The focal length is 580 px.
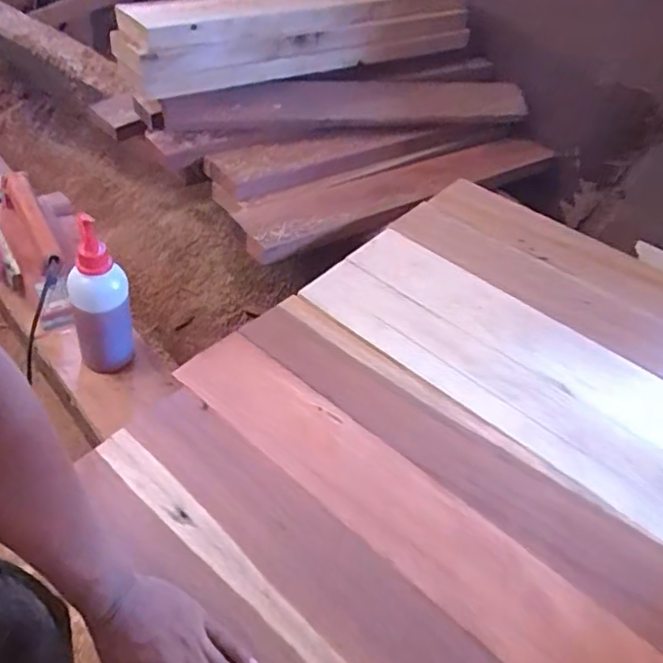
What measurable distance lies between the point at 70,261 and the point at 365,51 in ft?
2.285

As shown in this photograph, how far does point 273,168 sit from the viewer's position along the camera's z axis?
1039 millimetres

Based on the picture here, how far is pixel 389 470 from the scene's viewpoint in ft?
2.100

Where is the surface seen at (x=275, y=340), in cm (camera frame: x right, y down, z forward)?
(-7.7, 1.4, 78.0)

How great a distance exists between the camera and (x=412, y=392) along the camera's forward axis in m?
0.730

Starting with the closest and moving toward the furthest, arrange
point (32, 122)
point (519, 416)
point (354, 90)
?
point (519, 416) → point (354, 90) → point (32, 122)

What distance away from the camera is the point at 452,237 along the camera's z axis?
0.974 metres

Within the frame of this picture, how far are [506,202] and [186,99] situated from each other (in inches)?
23.04

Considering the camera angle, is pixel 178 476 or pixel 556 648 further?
pixel 178 476

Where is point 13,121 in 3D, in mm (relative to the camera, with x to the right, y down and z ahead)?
(-1056, -694, 1909)

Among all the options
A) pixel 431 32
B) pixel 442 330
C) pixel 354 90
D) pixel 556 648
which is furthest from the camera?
pixel 431 32

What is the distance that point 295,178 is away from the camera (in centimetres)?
104.6

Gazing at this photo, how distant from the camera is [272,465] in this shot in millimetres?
643

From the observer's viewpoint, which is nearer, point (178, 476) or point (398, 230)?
point (178, 476)

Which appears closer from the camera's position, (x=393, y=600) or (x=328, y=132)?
(x=393, y=600)

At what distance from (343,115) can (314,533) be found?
84.9 cm

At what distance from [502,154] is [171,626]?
3.833 ft

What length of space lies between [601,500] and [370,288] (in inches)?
16.15

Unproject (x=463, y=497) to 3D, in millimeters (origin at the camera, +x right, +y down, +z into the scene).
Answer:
(142, 180, 621)

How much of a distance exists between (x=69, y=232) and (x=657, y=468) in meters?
0.860

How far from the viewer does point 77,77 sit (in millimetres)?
1494

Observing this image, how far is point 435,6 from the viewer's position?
1.230 m

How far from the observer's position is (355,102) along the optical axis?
1144 millimetres
